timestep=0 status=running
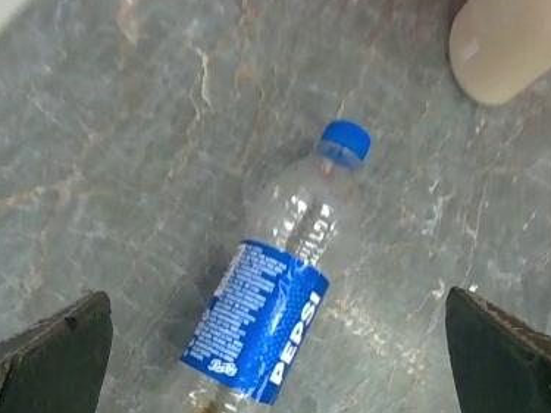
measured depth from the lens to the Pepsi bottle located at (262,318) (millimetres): 302
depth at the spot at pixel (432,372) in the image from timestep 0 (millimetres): 371
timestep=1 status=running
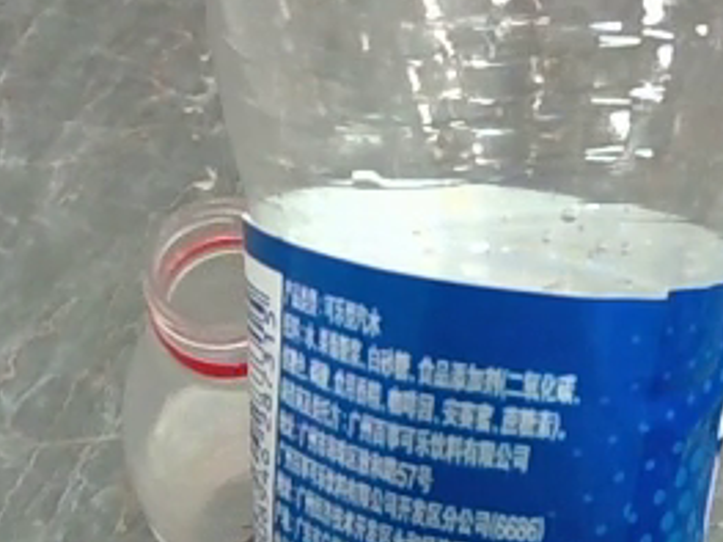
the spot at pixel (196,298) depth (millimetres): 210
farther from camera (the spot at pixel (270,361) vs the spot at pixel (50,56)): spot at pixel (50,56)
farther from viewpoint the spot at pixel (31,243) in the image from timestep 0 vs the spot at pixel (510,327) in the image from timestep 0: spot at pixel (31,243) in the image from timestep 0
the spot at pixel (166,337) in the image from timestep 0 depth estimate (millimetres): 348
